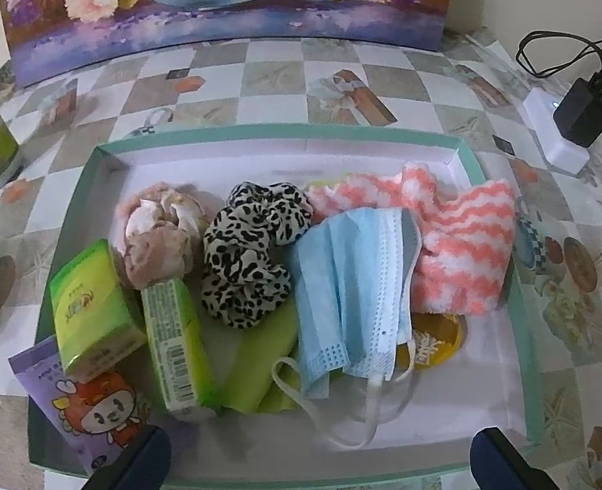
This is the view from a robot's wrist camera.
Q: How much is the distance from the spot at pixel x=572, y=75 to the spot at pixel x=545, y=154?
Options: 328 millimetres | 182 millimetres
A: 328 millimetres
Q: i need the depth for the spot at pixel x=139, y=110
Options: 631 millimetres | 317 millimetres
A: 317 millimetres
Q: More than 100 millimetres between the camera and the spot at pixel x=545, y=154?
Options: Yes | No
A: Yes
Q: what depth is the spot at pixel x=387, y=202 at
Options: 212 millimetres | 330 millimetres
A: 212 millimetres
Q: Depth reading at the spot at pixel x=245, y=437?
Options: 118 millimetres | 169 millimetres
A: 169 millimetres
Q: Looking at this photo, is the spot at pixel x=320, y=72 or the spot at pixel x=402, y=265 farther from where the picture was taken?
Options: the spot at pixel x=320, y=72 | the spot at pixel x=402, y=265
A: the spot at pixel x=320, y=72
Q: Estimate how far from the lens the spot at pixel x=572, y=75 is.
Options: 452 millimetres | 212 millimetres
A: 452 millimetres
